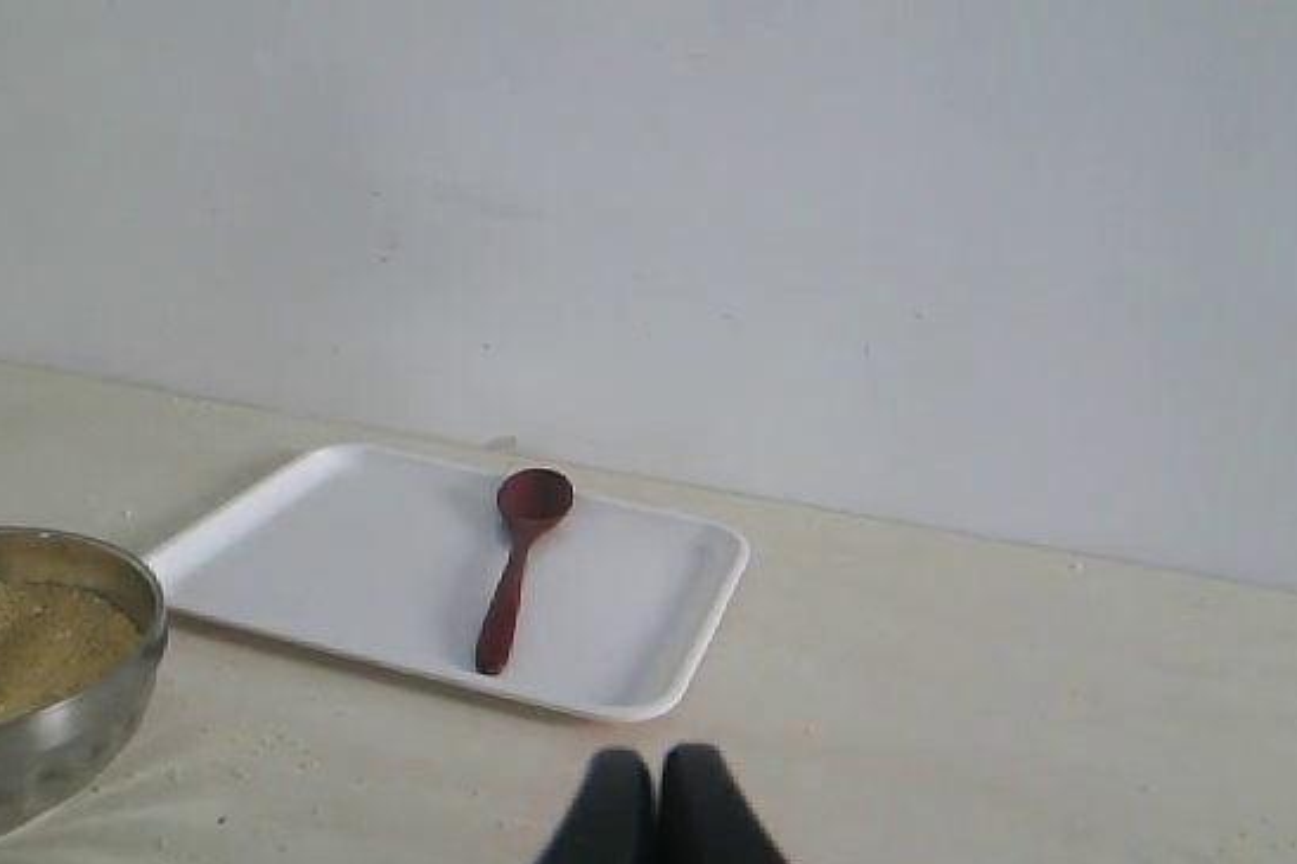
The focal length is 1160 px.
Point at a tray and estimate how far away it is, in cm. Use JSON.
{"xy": [621, 590], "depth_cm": 58.9}
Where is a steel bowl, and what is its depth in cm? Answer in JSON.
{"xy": [8, 734], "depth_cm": 35.0}
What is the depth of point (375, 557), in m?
0.591
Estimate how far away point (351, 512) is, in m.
0.632
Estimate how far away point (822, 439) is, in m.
0.685
